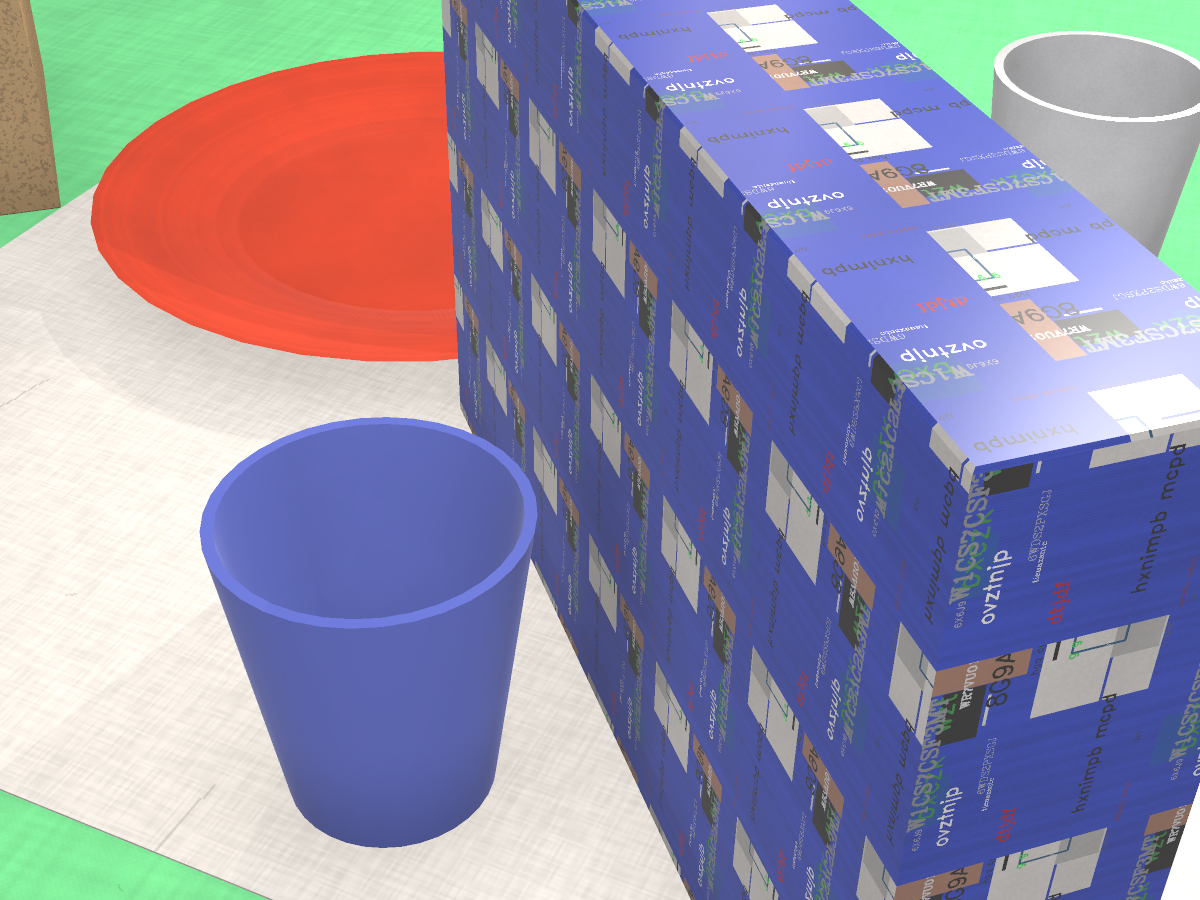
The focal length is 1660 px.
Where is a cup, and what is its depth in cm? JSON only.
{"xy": [377, 547], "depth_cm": 43.6}
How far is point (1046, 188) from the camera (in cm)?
29.5
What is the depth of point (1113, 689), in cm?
26.9
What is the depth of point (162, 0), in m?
0.87
